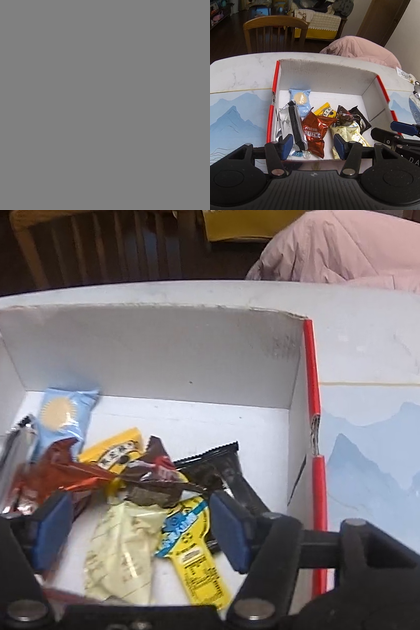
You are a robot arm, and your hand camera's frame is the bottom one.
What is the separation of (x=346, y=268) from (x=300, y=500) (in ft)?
1.745

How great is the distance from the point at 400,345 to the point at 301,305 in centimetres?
13.6

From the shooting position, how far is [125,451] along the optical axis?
1.015 ft

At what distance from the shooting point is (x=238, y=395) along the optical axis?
1.168ft

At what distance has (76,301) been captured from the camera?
48.3cm

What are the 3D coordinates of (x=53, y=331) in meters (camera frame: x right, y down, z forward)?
(-0.137, -0.079, 0.316)

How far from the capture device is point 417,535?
0.284 m

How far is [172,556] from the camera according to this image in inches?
10.36

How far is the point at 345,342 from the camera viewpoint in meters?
0.424

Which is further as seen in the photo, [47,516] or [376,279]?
[376,279]

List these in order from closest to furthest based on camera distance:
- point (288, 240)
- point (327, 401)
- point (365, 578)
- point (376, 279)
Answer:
point (365, 578), point (327, 401), point (376, 279), point (288, 240)

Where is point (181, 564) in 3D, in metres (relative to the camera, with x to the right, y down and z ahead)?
(-0.017, 0.102, 0.258)

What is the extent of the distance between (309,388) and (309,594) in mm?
129

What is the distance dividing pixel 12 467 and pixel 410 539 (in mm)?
333

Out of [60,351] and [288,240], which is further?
[288,240]

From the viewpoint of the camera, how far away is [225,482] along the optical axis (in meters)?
0.285

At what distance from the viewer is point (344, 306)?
0.467 meters

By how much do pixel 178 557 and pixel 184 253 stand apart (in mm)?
772

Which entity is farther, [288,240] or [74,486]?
[288,240]

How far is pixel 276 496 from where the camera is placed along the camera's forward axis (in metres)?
0.310

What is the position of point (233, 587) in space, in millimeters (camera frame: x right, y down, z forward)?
(20, 122, 264)

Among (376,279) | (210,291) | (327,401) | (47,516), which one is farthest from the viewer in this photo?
(376,279)

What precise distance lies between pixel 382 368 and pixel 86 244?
0.845m
